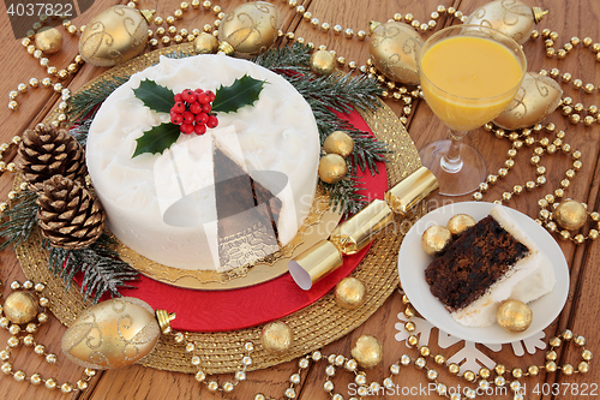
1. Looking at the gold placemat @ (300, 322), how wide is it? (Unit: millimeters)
Somewhere near 323 mm.
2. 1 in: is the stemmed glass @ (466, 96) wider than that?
yes
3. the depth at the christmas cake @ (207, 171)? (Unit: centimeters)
Its depth is about 62.4 cm.
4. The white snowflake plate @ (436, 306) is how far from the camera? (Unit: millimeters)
610 mm.
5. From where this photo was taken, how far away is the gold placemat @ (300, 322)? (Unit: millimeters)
The camera is 635 mm from the gold placemat @ (300, 322).
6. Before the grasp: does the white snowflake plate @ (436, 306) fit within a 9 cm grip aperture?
no
